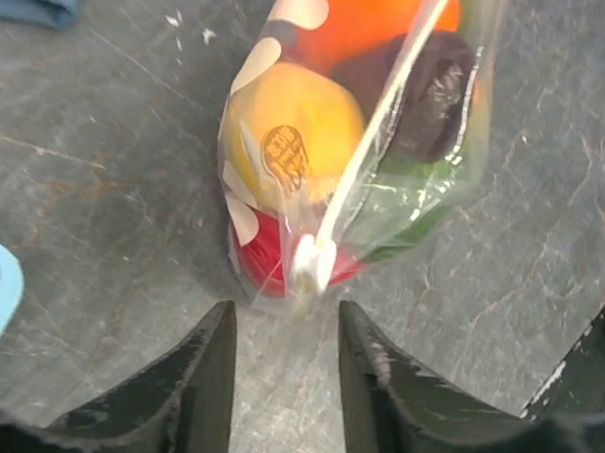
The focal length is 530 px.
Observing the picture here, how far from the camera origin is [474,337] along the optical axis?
388 mm

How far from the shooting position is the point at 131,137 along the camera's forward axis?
329 millimetres

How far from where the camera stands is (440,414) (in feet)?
0.242

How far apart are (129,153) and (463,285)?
0.252 metres

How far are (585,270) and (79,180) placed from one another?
1.306ft

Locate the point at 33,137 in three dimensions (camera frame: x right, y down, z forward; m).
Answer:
(-0.156, -0.052, 0.306)

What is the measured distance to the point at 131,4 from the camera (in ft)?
1.156

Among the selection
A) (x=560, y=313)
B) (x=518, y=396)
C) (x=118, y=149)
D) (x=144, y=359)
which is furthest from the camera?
(x=560, y=313)

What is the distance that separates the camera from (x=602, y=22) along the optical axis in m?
0.549

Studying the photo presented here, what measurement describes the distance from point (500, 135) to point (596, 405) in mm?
229

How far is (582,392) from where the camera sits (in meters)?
0.412

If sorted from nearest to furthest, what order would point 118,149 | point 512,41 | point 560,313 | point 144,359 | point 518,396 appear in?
point 144,359 → point 118,149 → point 518,396 → point 560,313 → point 512,41

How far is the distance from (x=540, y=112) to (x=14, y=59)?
0.415 meters

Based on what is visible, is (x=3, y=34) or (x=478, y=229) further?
(x=478, y=229)

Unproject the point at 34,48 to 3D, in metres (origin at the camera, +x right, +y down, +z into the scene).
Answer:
(-0.162, -0.108, 0.320)

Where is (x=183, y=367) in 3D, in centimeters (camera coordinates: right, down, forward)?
(-2.1, 2.5, 9.5)

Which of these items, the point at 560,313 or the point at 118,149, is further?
the point at 560,313

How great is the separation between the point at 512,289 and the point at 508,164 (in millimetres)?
106

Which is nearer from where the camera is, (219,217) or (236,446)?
(236,446)

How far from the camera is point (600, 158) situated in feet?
1.617

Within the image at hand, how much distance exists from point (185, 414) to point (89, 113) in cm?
28.4

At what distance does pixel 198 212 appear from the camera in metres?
0.332

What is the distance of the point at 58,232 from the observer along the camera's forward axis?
0.976 feet
